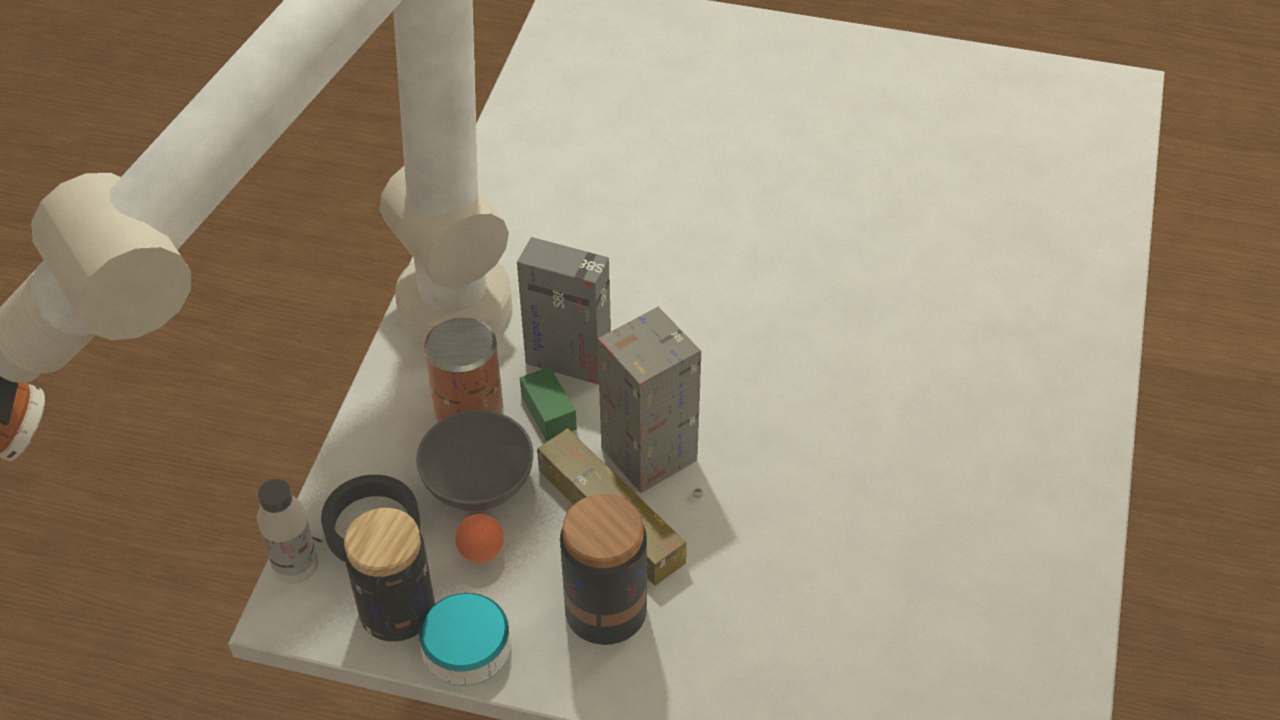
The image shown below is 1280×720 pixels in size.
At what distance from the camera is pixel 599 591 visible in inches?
59.52

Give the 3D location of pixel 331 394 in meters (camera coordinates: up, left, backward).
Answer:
(-0.057, 0.513, -2.766)

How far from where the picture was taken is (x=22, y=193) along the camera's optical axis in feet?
10.10

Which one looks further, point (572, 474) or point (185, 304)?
point (185, 304)

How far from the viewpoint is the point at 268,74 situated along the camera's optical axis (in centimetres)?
140.6

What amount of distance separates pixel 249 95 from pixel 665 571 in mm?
602

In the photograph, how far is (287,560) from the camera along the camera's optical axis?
5.263 ft

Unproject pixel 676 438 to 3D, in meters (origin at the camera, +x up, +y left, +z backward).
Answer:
(-0.079, -0.037, -1.676)

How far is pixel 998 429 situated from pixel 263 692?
1201 mm

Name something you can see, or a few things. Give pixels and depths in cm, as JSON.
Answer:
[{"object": "bowl", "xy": [475, 459], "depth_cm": 172.9}]

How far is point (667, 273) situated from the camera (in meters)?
1.91

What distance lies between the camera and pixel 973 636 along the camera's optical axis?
1.59m

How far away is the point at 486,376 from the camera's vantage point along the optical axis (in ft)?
5.56

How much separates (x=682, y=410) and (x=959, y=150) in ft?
1.99

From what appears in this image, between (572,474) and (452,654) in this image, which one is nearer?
(452,654)

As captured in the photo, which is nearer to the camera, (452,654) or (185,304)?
(452,654)

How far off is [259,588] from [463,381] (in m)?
0.29

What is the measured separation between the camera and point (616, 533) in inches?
58.90
